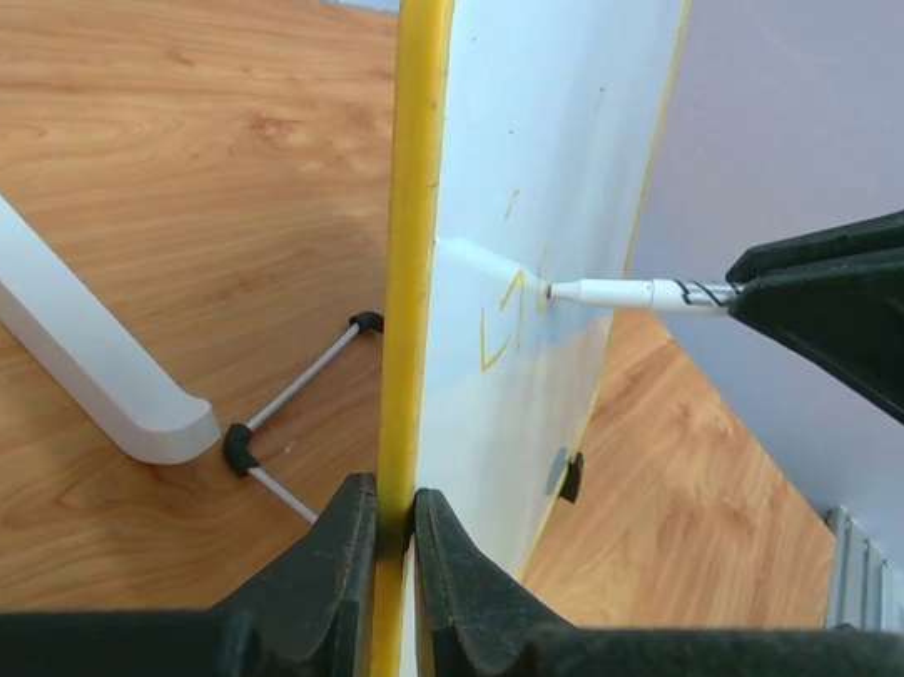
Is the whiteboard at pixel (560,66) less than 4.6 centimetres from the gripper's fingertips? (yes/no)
No
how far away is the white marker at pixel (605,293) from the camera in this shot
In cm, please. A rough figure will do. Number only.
22
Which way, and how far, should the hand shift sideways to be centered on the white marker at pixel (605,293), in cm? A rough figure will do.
right 6
